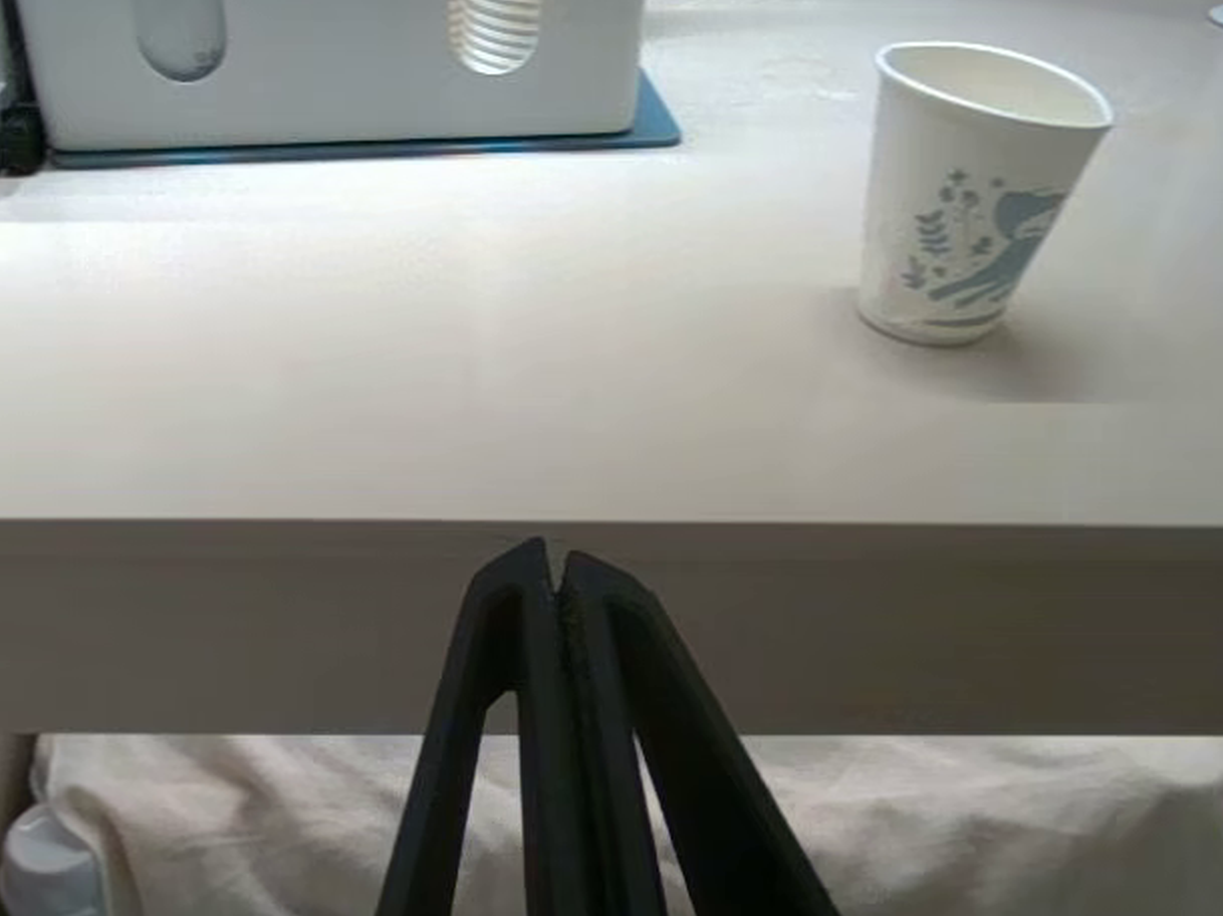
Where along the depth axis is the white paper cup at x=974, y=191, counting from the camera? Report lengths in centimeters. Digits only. 43.8
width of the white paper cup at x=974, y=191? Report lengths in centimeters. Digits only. 6.6
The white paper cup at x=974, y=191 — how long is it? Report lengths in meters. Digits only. 0.101
